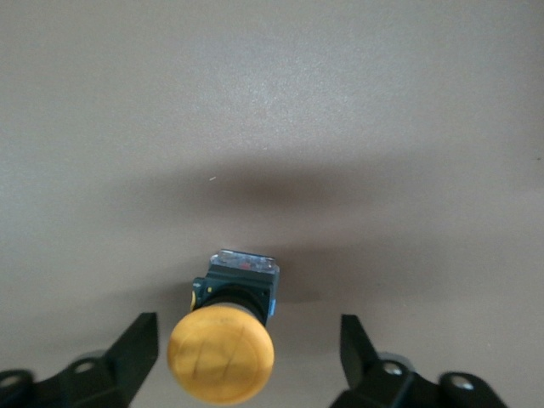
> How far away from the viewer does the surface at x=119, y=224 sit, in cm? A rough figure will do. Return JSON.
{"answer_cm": 19}
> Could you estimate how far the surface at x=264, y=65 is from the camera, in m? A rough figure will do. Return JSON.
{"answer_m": 0.17}
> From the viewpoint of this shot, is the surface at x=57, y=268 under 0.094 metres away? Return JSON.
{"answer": false}
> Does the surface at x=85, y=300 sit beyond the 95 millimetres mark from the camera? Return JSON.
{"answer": true}
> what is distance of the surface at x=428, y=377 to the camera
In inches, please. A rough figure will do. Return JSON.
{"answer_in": 8}
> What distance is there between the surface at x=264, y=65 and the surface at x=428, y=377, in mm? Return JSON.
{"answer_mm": 208}
